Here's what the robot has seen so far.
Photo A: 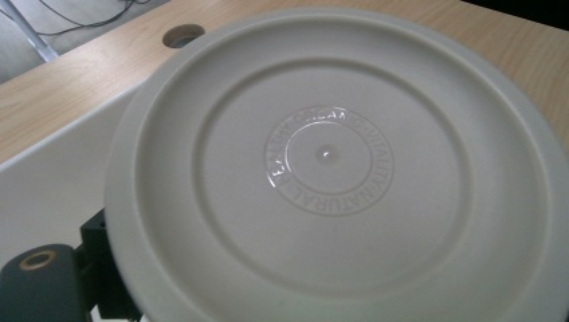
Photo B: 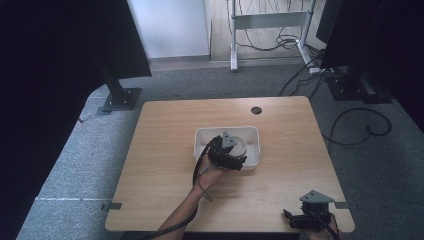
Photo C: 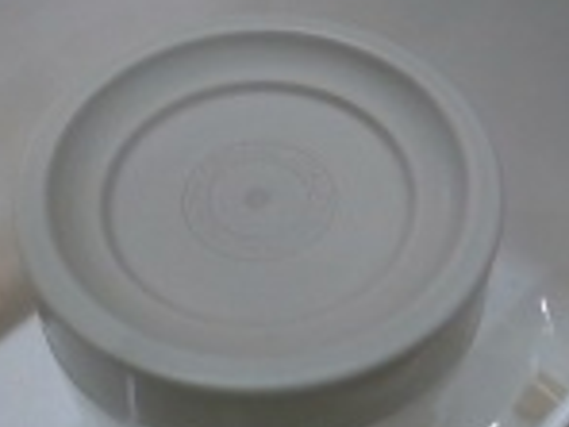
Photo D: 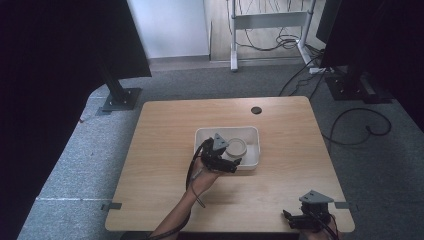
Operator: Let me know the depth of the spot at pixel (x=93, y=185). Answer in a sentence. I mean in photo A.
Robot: The range from the camera to the spot at pixel (x=93, y=185) is 151 mm.
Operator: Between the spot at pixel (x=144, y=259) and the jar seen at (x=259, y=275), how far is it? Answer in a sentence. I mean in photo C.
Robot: Between the jar seen at (x=259, y=275) and the spot at pixel (x=144, y=259), the distance is 19 mm.
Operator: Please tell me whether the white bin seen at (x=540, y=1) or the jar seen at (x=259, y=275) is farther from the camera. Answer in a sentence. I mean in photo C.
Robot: Of the white bin seen at (x=540, y=1) and the jar seen at (x=259, y=275), the one sitting further away is the white bin.
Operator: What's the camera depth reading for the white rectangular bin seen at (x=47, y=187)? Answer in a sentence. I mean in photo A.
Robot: Seen from the camera, the white rectangular bin seen at (x=47, y=187) lies at a depth of 135 mm.
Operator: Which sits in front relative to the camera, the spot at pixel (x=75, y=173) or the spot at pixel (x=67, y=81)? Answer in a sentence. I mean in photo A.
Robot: Between the spot at pixel (x=75, y=173) and the spot at pixel (x=67, y=81), the one that comes first in depth is the spot at pixel (x=75, y=173).
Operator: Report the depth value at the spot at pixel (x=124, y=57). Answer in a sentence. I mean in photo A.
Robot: The spot at pixel (x=124, y=57) sits 319 mm from the camera.
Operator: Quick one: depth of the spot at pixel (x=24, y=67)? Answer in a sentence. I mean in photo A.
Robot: The spot at pixel (x=24, y=67) sits 1288 mm from the camera.
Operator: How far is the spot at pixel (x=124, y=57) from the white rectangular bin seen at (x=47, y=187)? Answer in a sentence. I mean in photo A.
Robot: The straight-line distance between the spot at pixel (x=124, y=57) and the white rectangular bin seen at (x=47, y=187) is 233 mm.
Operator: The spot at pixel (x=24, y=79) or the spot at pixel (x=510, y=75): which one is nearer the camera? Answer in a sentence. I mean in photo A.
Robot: Between the spot at pixel (x=24, y=79) and the spot at pixel (x=510, y=75), the one closer to the camera is the spot at pixel (x=510, y=75).
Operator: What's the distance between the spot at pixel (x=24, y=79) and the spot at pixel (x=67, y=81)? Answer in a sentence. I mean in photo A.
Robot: The direct distance between the spot at pixel (x=24, y=79) and the spot at pixel (x=67, y=81) works out to 51 mm.
